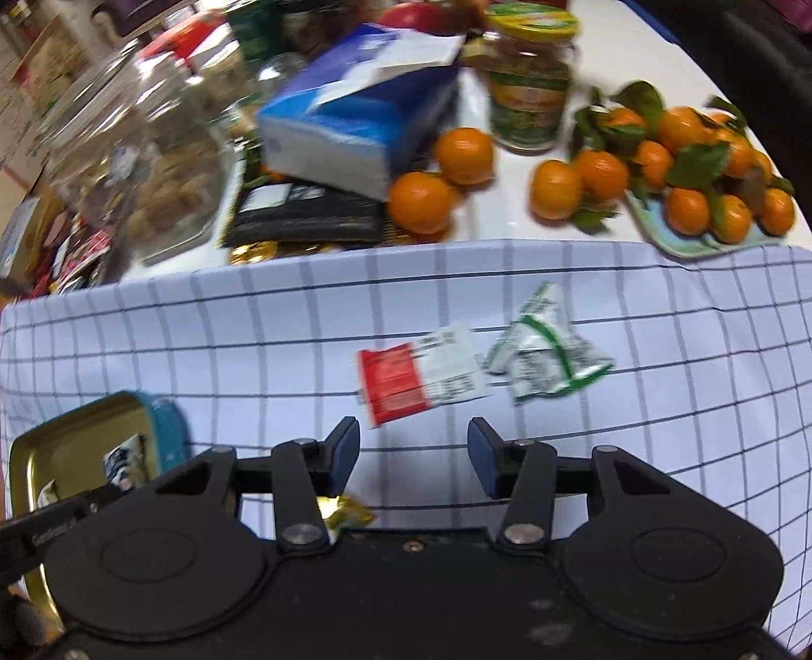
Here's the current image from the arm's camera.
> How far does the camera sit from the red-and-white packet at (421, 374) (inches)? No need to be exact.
Estimated at 9 inches.
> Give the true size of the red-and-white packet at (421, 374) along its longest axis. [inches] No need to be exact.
3 inches or so.
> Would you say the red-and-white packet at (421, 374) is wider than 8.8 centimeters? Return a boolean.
false
